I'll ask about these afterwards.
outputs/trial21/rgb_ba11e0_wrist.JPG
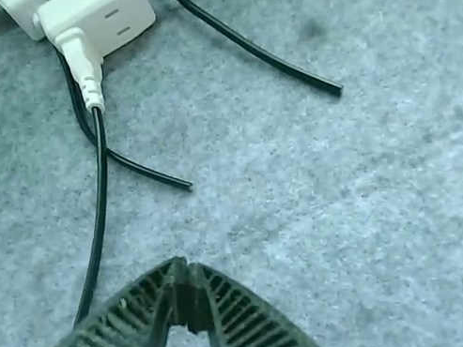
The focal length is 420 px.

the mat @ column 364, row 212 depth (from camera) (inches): 6.2
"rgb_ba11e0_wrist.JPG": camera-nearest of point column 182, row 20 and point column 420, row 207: point column 420, row 207
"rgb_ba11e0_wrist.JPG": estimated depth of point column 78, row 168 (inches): 7.6
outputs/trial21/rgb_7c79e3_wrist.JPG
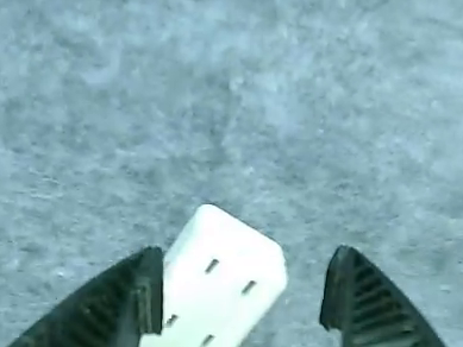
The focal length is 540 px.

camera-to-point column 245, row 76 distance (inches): 6.2
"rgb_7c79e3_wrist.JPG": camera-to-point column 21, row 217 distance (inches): 6.5
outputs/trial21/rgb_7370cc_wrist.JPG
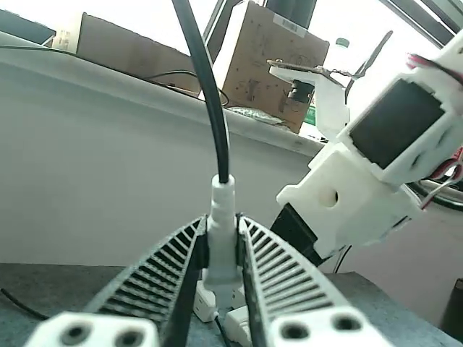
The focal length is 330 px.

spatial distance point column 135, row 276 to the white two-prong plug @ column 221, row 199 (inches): 1.6
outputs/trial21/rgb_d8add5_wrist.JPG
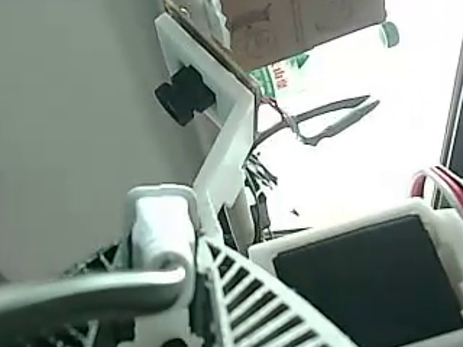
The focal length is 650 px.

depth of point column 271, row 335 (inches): 4.1
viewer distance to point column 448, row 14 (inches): 46.5
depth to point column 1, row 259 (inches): 25.2
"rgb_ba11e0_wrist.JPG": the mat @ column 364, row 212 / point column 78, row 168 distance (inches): 4.9
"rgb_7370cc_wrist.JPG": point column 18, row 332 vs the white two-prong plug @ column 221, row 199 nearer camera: white two-prong plug @ column 221, row 199
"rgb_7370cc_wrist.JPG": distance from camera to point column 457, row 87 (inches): 5.1
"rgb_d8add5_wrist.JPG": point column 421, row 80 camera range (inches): 50.6
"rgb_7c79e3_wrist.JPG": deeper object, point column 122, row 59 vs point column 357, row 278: point column 122, row 59
